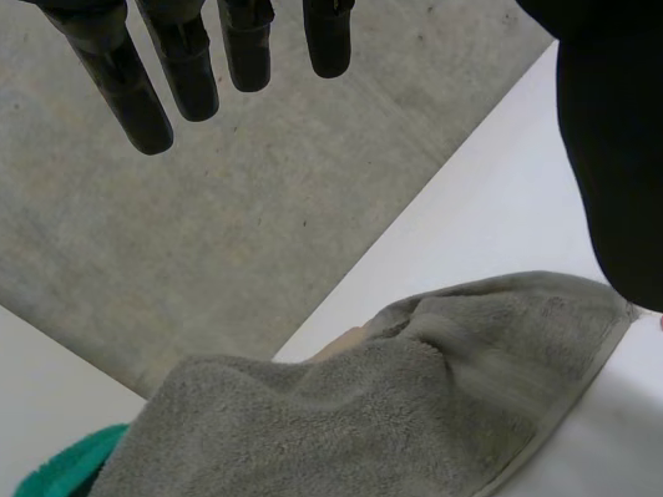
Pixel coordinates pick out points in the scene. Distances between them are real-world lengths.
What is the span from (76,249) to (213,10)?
374 millimetres

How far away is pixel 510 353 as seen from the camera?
1.077 ft

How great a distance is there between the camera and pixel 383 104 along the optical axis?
2.325ft

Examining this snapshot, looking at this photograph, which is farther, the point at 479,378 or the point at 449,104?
the point at 449,104

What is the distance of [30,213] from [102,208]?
0.304ft

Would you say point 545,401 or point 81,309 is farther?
point 81,309

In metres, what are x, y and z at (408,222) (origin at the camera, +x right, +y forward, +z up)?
(0.108, 0.687, 0.037)

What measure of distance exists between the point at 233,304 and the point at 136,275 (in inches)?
5.65

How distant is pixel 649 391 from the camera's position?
0.241m

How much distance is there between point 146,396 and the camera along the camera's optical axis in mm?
746

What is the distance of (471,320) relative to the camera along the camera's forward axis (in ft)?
1.128

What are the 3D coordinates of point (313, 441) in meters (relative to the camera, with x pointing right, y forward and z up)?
(-0.011, 0.297, -0.119)

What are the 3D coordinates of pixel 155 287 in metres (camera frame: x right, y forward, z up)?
(-0.255, 0.714, -0.056)

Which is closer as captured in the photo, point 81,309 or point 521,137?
point 521,137

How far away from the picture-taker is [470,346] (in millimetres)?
342

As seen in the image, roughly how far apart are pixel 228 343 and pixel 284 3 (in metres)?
0.491

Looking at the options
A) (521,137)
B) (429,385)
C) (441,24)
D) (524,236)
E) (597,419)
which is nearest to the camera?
(597,419)

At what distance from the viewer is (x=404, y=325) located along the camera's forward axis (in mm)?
370

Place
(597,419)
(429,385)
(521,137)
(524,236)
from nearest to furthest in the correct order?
(597,419) < (429,385) < (524,236) < (521,137)

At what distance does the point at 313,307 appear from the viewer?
0.756 meters

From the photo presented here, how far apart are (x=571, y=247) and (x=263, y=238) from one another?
45.6 cm

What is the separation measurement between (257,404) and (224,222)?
16.64 inches

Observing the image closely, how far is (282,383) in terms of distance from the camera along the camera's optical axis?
1.269 feet
